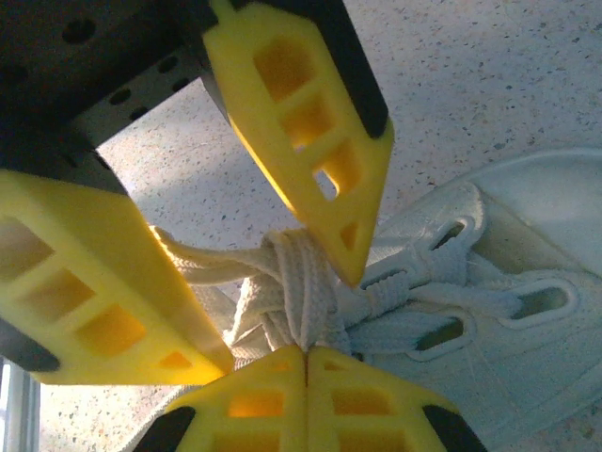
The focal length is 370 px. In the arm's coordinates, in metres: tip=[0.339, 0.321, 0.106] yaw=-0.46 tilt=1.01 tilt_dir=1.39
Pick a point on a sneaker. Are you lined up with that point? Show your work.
Sneaker: pixel (475, 303)
Where the gripper would land if it went straight down: (392, 393)
Error right in the image ≈ 0.043 m
Error up in the image ≈ 0.020 m
Image right, in the arm's axes = (cos(yaw), sin(yaw)) = (cos(-0.46), sin(-0.46)) = (0.896, -0.444)
Image up, in the arm's axes = (-sin(yaw), cos(yaw)) = (0.444, 0.896)
Move = error right × image right + error up × image up = 0.043 × (0.896, -0.444) + 0.020 × (0.444, 0.896) = (0.047, -0.001) m
Goal = tip + move = (0.339, 0.321) + (0.047, -0.001) = (0.386, 0.320) m
Distance to move = √(0.047² + (-0.001)²) = 0.047 m
Lined up (within 0.02 m)? 0.047 ≥ 0.02, so no
